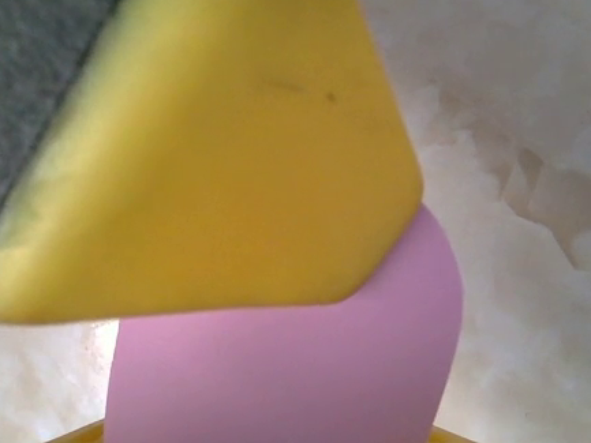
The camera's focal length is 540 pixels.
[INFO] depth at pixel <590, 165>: 19.7 cm.
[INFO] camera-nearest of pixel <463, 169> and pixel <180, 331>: Pixel <180, 331>.
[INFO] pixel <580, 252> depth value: 19.2 cm.
